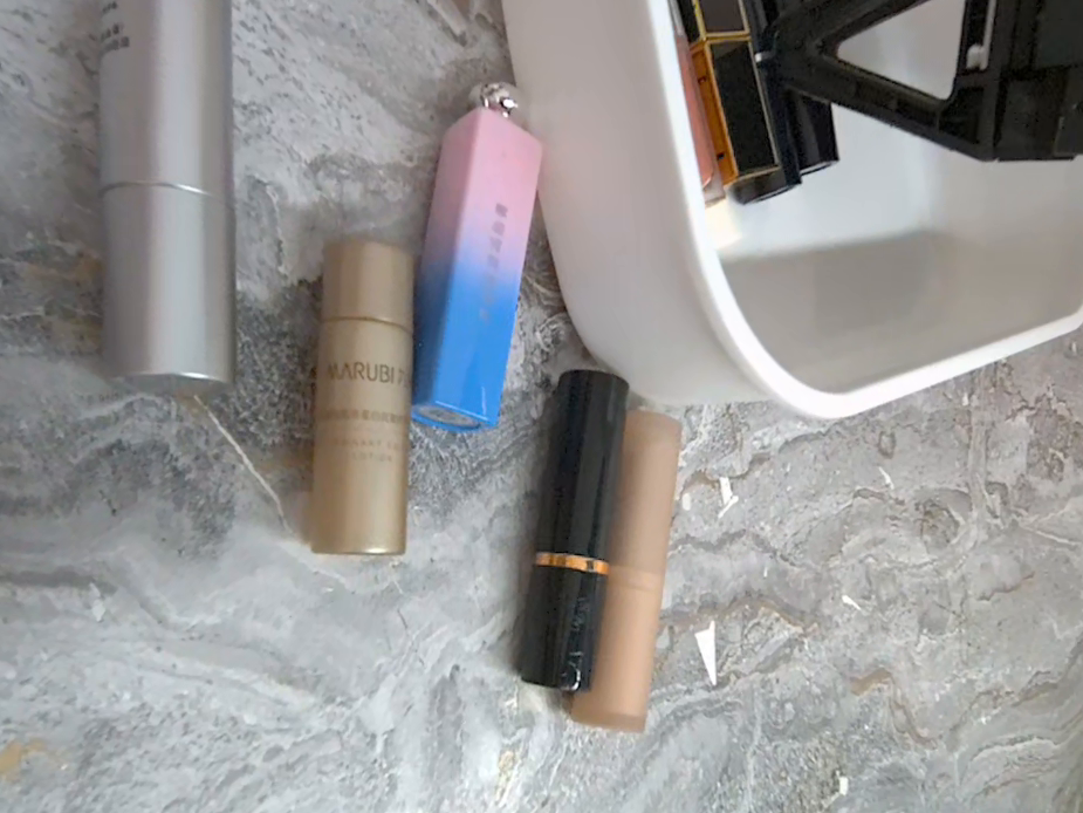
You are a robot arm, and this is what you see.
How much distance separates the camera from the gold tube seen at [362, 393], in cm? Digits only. 16
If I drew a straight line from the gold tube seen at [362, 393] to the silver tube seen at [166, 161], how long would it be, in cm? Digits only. 5
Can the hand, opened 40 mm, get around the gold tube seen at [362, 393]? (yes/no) yes
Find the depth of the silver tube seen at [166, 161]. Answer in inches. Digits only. 5
